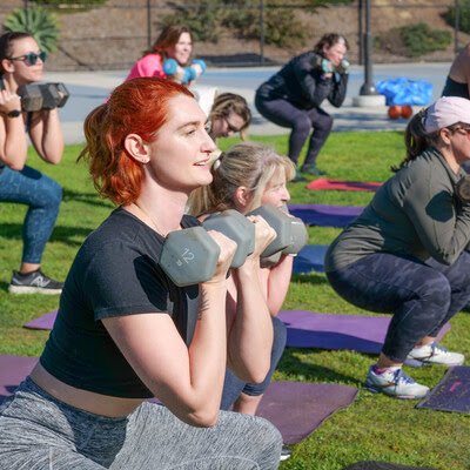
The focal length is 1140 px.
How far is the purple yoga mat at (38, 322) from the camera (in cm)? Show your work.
Edges: (23, 327), (57, 313)
Physical span ≈ 20.2 cm
Apparent span = √((57 - 23)² + (327 - 313)²) = 37 px
Depth = focal length · physical span / apparent span = 1140 · 20.2 / 37 = 622.4 cm
